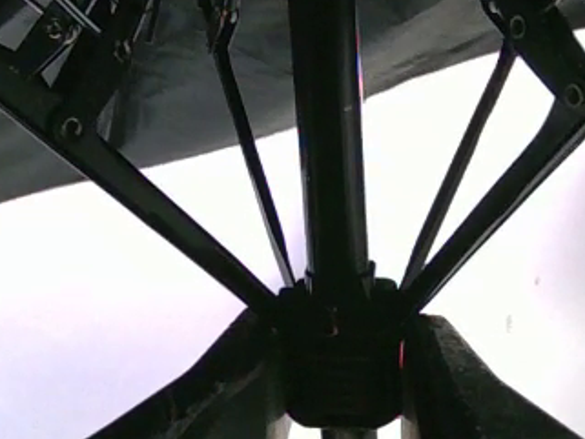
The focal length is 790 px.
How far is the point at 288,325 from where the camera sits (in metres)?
0.13

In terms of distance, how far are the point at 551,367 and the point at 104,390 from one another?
407 mm

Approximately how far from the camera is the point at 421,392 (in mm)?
108

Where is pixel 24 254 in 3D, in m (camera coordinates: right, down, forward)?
(-0.231, 0.030, 0.707)

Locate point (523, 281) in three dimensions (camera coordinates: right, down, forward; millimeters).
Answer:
(163, 43, 540)

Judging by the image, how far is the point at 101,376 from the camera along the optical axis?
71.8cm

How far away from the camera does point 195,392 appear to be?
3.94 inches

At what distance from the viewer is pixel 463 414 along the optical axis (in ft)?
0.30

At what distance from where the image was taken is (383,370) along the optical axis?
5.11 inches

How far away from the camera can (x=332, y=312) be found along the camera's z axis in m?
0.13

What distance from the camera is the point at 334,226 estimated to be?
0.13 metres

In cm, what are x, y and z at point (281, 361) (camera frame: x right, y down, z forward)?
(-0.1, 2.3, 12.9)

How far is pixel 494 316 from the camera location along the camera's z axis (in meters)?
0.55
